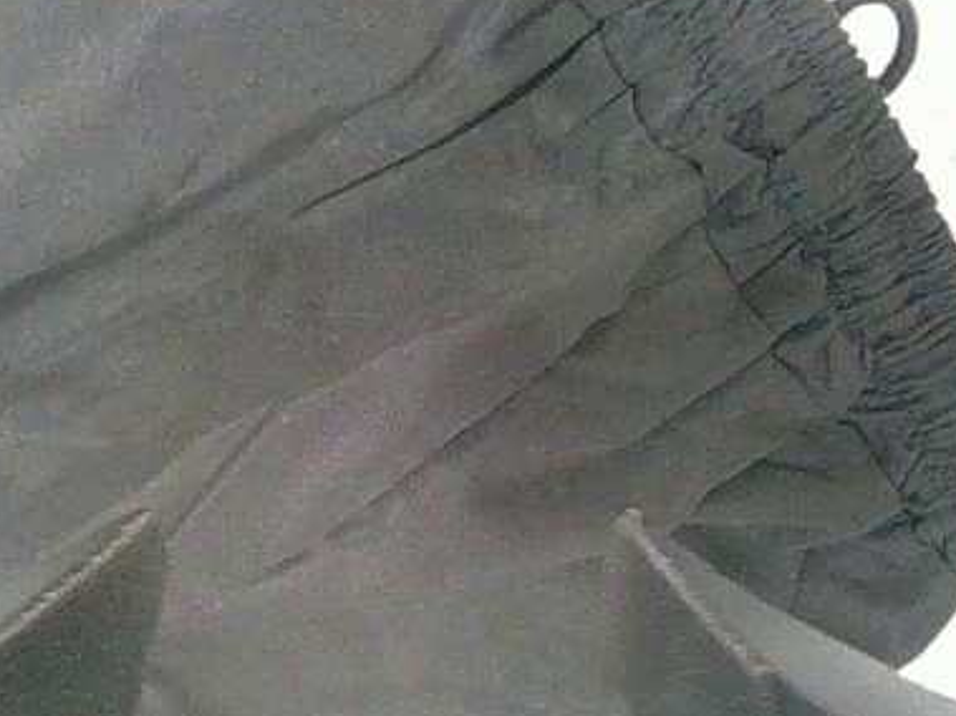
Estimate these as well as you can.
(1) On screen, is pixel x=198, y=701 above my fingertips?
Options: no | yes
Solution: no
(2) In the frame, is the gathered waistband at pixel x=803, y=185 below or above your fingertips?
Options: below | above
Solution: above
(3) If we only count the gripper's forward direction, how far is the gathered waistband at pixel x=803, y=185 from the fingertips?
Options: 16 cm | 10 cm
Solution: 10 cm
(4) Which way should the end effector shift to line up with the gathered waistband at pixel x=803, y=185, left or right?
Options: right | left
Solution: right
